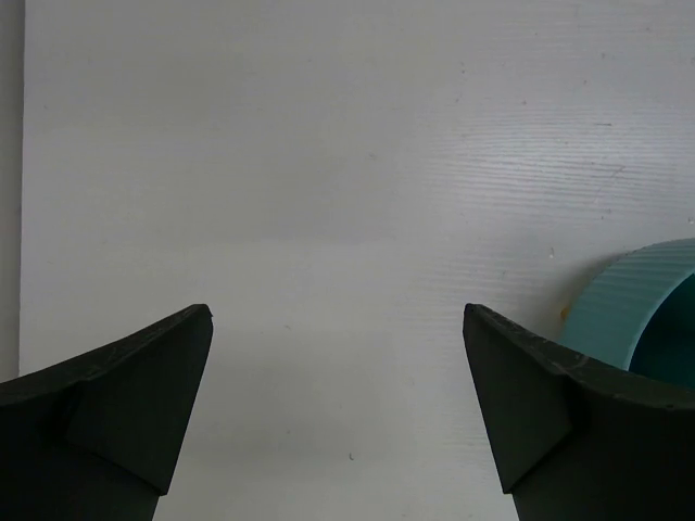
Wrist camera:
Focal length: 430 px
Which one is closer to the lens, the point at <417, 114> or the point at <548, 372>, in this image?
point at <548, 372>
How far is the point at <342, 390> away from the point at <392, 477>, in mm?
68
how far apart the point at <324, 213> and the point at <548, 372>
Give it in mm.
215
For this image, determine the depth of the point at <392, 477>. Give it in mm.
286
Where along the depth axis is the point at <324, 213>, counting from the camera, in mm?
284
